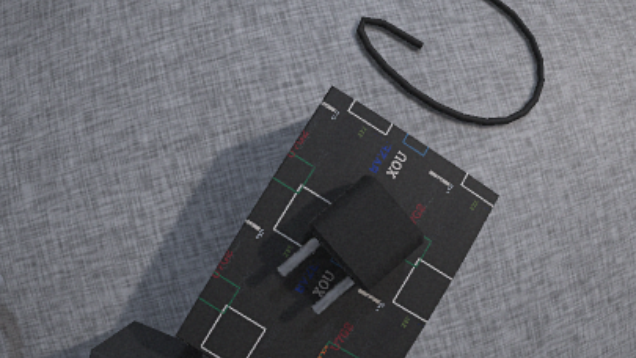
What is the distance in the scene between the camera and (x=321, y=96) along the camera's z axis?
248mm

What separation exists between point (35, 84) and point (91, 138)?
0.169 ft

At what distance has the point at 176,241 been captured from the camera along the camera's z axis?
0.774ft

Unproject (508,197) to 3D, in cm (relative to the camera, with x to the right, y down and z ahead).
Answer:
(10.5, 1.0, 25.1)

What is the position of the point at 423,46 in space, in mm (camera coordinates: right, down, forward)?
(58, -74, 255)

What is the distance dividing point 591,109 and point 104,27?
0.955ft

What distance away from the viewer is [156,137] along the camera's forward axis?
0.240 m

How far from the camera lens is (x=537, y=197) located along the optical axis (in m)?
0.253

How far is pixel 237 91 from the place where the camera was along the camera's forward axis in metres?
0.245

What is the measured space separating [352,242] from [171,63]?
0.477 ft

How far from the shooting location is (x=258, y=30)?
0.249m

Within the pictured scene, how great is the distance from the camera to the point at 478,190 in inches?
7.66

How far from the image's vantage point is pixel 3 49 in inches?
9.33

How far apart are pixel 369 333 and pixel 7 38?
25.9 centimetres
